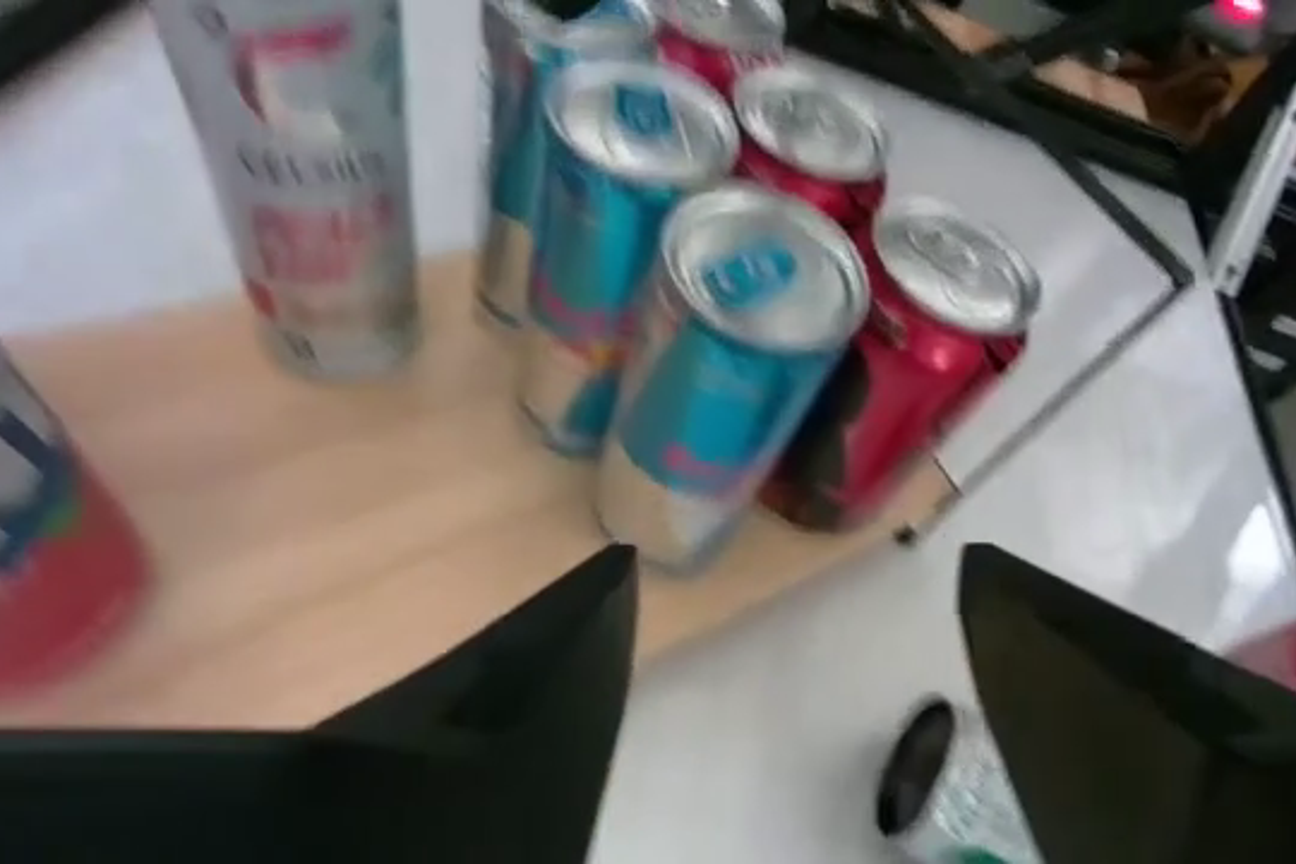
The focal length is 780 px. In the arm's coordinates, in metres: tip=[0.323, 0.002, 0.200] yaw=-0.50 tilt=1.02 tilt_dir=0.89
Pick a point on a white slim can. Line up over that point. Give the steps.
White slim can: at (308, 166)
Going straight down, the gripper lands at: (586, 838)
Error right in the image ≈ -0.110 m
Error up in the image ≈ 0.133 m
Image right, in the arm's axes = (cos(yaw), sin(yaw)) = (cos(-0.50), sin(-0.50)) = (0.878, -0.479)
Image up, in the arm's axes = (-sin(yaw), cos(yaw)) = (0.479, 0.878)
Move = error right × image right + error up × image up = -0.110 × (0.878, -0.479) + 0.133 × (0.479, 0.878) = (-0.033, 0.169) m
Goal = tip + move = (0.323, 0.002) + (-0.033, 0.169) = (0.290, 0.171) m
Distance to move = √((-0.033)² + 0.169²) = 0.172 m
Lined up before moving (within 0.02 m)? 0.172 ≥ 0.02, so no
